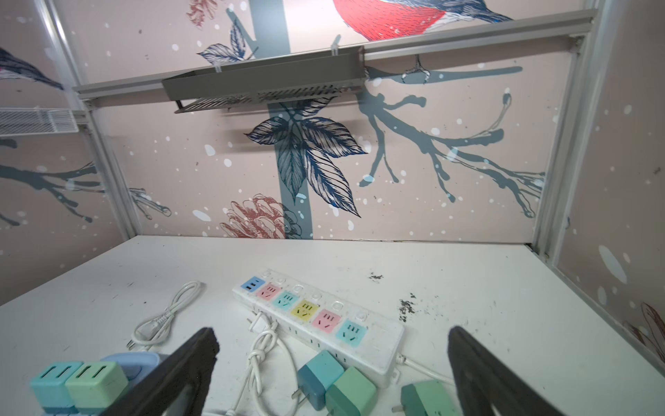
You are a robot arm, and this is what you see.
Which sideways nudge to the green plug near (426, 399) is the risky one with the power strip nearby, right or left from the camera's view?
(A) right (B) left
B
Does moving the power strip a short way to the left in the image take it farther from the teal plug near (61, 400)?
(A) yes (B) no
B
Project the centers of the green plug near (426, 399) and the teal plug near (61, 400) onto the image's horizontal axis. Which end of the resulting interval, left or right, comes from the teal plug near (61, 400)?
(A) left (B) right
A
